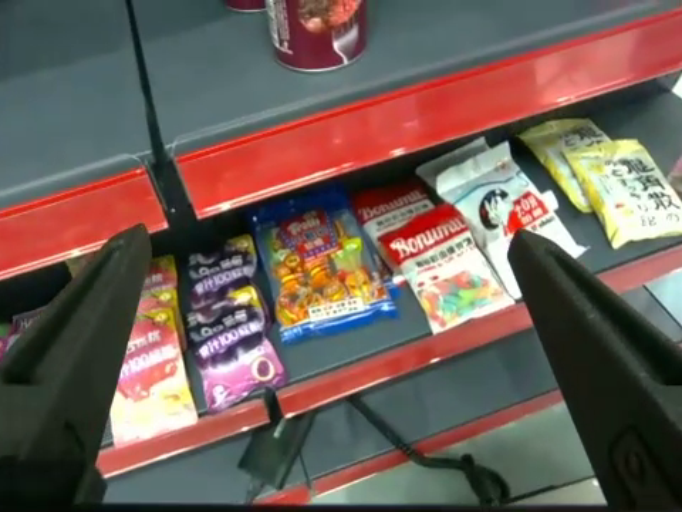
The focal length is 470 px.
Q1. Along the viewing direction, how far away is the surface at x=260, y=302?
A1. Depth: 661 mm.

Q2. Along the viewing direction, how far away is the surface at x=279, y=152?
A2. Depth: 279 mm.

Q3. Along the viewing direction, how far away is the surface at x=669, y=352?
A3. Depth: 90 mm.

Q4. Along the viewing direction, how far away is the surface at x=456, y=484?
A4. Depth: 999 mm.

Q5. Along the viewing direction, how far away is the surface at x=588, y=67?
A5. Depth: 321 mm.

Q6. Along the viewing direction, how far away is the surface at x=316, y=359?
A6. Depth: 623 mm.

